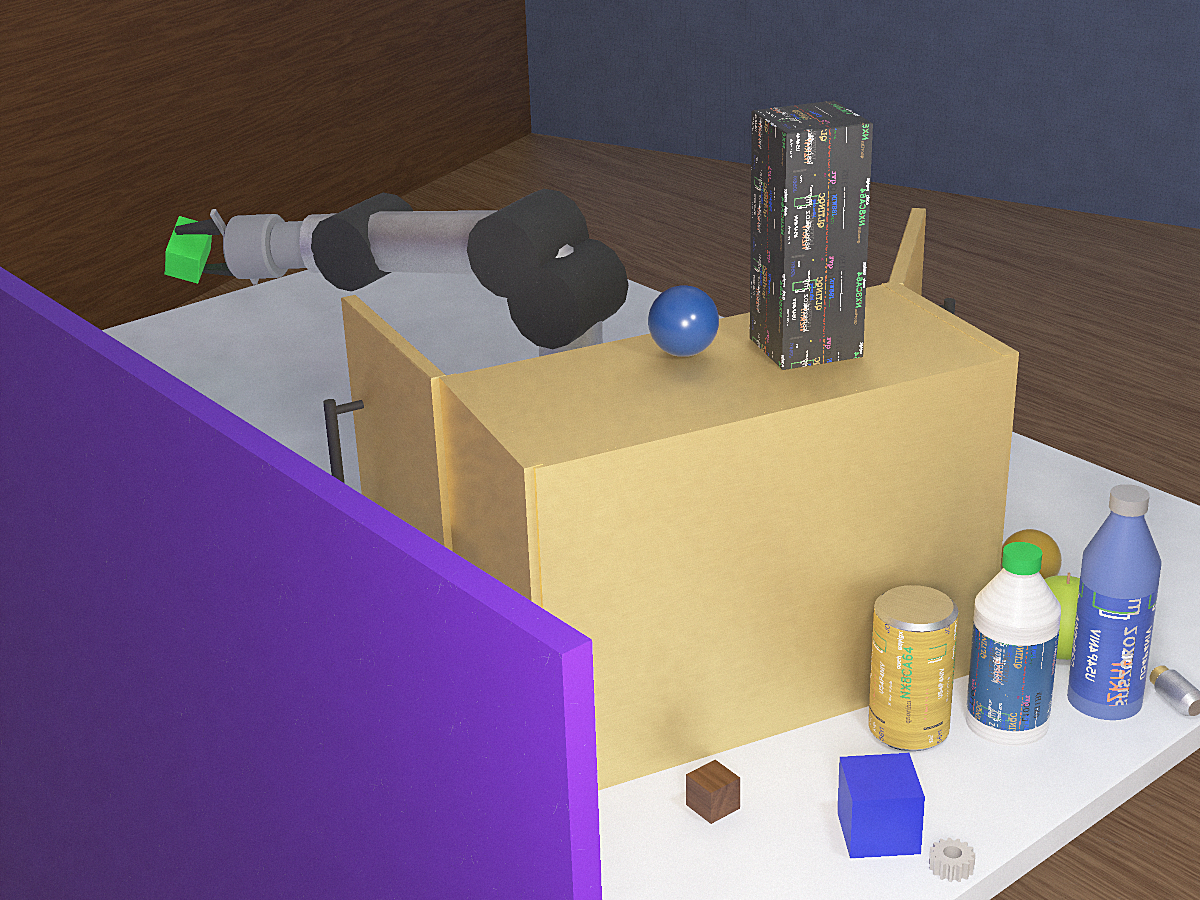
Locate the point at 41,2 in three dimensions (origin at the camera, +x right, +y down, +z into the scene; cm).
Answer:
(-123.8, -99.2, 381.9)

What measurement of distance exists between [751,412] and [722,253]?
3372 millimetres

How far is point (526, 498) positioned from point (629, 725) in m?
0.232

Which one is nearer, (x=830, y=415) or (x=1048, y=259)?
(x=830, y=415)

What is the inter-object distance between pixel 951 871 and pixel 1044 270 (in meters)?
3.390

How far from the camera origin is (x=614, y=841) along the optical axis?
1.309 meters

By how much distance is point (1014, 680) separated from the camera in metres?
1.370

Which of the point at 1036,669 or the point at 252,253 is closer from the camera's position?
the point at 1036,669

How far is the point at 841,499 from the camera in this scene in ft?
4.422

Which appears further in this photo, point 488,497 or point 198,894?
point 198,894

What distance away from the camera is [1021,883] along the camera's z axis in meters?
2.380

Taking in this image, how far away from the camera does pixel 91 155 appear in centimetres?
403.8

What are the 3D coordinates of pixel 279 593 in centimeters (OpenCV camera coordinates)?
(-20.8, 9.3, 111.7)

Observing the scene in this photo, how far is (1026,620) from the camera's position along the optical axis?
134.8 cm

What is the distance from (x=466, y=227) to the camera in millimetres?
1821

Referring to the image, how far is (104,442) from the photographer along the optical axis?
127.8 centimetres

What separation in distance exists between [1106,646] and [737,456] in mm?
361
